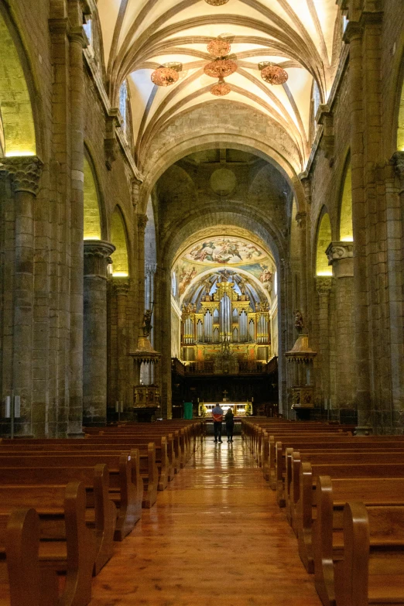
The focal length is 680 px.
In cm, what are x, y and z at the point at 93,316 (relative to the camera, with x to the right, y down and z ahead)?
(-311, 38, 1952)

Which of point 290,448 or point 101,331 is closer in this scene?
point 290,448

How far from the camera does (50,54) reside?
14273 mm

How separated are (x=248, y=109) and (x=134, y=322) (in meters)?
10.00

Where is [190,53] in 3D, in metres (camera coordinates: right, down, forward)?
(-0.40, -8.79, 24.05)

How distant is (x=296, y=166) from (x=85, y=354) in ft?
41.1

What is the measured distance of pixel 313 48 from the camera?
20.9 metres

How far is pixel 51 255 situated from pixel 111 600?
10140mm

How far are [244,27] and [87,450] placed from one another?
17.9m

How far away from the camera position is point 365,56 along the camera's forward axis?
14148 millimetres

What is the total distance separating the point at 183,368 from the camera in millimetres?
47062

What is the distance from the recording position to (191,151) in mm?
28781

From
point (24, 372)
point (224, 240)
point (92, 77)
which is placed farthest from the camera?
point (224, 240)

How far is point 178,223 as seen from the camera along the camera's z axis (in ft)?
115

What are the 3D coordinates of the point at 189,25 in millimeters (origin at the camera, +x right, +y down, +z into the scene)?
(-409, -8879, 21844)

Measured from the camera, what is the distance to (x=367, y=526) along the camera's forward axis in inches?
107

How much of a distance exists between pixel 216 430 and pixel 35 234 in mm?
12091

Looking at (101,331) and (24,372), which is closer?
(24,372)

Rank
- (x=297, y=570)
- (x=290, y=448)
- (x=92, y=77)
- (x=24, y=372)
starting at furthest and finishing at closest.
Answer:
(x=92, y=77), (x=24, y=372), (x=290, y=448), (x=297, y=570)

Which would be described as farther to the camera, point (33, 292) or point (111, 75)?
point (111, 75)

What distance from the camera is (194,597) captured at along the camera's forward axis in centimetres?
413

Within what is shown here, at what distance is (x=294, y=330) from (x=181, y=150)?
929 centimetres

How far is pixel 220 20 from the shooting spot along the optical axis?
2166 cm
